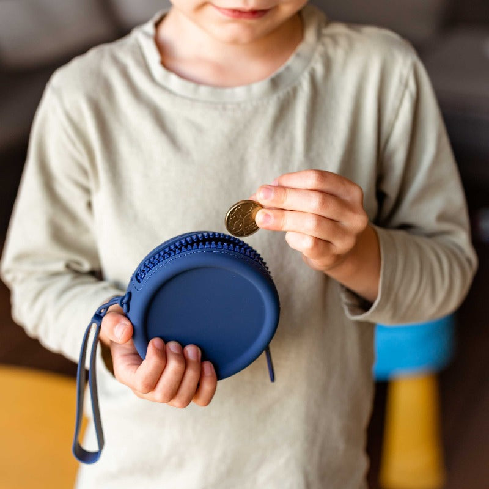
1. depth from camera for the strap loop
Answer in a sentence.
The strap loop sits about 67.3 cm away.
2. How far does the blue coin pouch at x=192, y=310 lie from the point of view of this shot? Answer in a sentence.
The depth is 64.3 cm.
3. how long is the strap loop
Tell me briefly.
10.8 cm, roughly.
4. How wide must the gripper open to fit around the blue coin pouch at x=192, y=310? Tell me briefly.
Looks like 10.9 cm.
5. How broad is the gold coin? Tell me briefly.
About 2.5 cm.
